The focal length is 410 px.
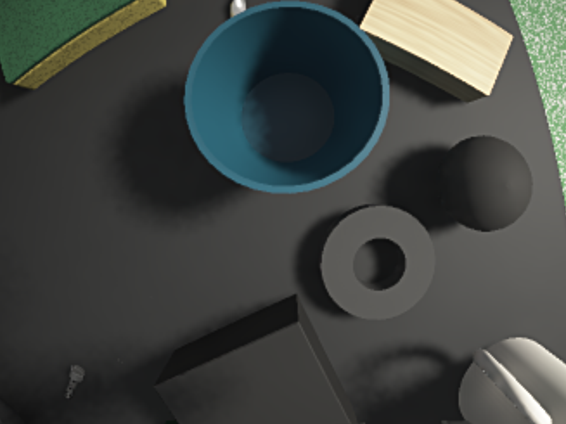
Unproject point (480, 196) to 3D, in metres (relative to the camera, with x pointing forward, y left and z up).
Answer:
(0.196, -0.101, 0.012)

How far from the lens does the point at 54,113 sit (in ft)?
0.809

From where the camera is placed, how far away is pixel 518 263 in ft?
0.822

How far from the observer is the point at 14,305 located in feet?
0.848

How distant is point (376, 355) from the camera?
0.845 ft

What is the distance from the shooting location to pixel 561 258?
25.0 cm

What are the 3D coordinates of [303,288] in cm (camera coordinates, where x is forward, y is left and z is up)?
(25.4, -1.3, -4.8)

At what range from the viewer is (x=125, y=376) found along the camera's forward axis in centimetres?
26.2

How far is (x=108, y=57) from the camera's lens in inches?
9.59

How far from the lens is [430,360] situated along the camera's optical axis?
258 mm

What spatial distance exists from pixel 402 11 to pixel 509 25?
0.303 ft
